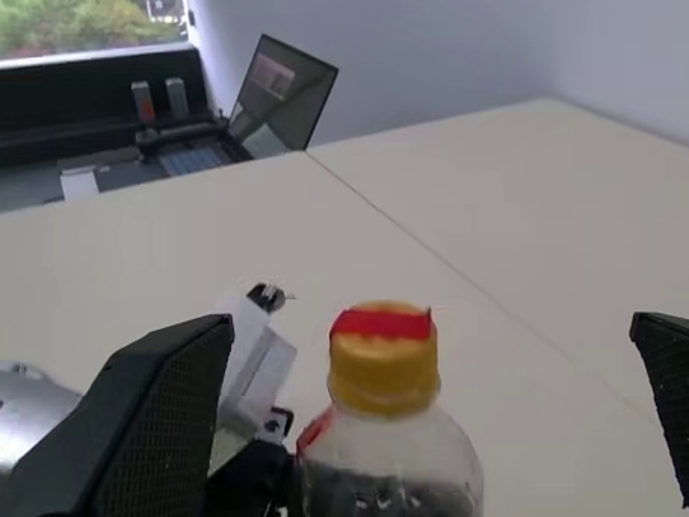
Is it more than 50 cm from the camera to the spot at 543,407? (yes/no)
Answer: No.
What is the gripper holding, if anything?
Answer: The gripper isn't holding anything; its jaws are open on either side of a bottle.
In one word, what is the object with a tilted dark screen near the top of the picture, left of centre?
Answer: Laptop
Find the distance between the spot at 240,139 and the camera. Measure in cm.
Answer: 105.7 cm.
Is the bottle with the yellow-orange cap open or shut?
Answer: Shut, with its cap on
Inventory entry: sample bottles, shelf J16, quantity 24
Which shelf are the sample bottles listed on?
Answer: Shelf J16
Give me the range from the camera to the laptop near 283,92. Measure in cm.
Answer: 101.6 cm.
